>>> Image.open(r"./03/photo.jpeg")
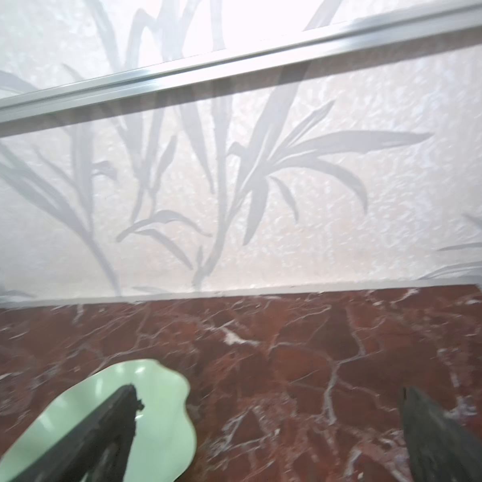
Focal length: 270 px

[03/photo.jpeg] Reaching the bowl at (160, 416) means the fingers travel 0.14 m to the left, 0.28 m down and 0.17 m forward.
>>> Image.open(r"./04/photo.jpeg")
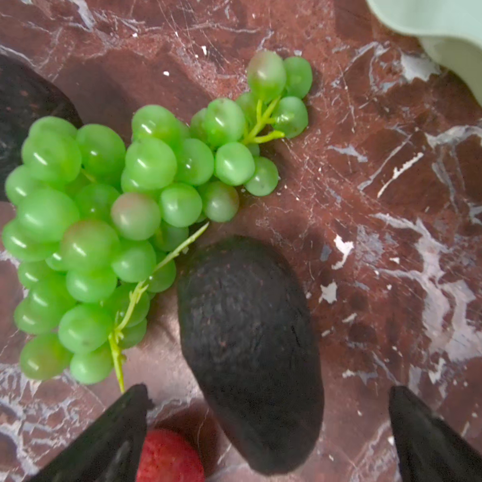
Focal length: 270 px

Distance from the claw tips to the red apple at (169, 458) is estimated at 0.07 m.
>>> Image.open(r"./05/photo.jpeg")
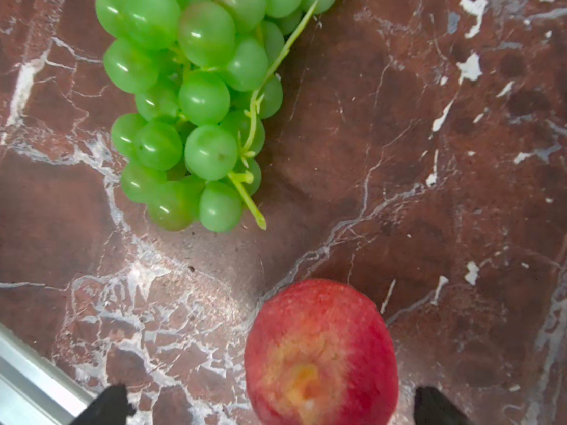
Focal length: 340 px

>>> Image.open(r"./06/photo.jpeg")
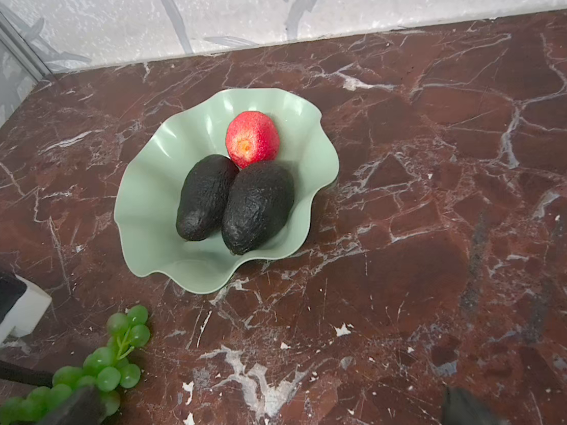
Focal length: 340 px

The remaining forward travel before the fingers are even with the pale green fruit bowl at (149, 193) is 0.28 m.
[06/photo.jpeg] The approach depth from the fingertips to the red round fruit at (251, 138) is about 0.27 m.
